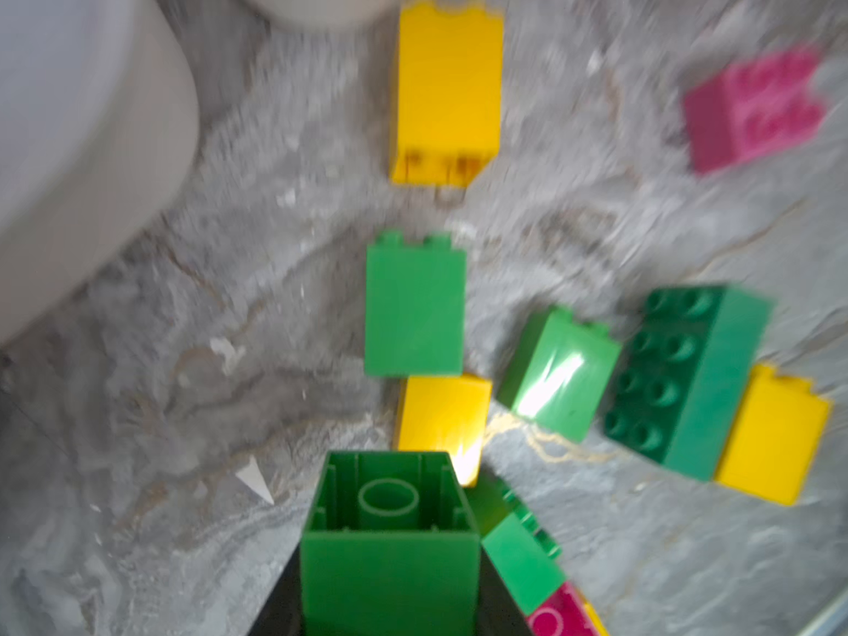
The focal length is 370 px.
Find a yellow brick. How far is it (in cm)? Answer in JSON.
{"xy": [778, 424], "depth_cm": 12.9}
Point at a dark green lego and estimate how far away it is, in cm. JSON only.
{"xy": [694, 344], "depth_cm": 12.8}
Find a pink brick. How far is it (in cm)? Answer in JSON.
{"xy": [753, 113], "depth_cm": 13.3}
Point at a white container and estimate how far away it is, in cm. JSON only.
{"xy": [37, 113], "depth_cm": 12.9}
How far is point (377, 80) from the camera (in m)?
0.139
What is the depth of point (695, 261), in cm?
15.5
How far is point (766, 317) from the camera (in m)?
0.126
